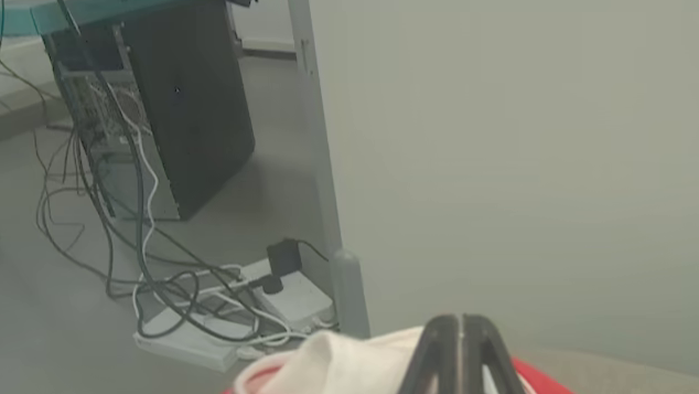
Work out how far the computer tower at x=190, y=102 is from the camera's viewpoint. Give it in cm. 156.6
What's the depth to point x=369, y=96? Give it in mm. 638
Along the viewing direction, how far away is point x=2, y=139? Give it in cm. 227.8
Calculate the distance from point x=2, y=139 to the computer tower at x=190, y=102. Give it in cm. 109.4
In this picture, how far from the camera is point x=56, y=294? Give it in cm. 126.2
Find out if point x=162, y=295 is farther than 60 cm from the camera Yes.
